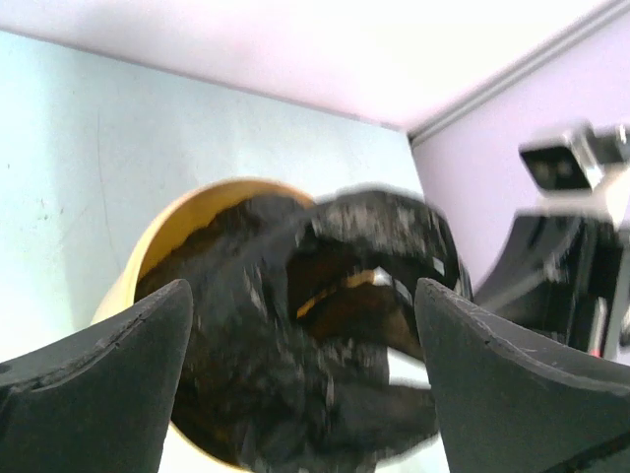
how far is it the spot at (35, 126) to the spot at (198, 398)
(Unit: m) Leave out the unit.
0.426
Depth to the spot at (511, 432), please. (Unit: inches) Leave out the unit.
3.1
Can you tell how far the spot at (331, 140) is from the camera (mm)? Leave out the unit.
824
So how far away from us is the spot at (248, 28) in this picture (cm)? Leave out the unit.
60.4
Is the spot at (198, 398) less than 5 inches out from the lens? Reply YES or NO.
NO.
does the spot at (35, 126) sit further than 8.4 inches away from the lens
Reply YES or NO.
YES.
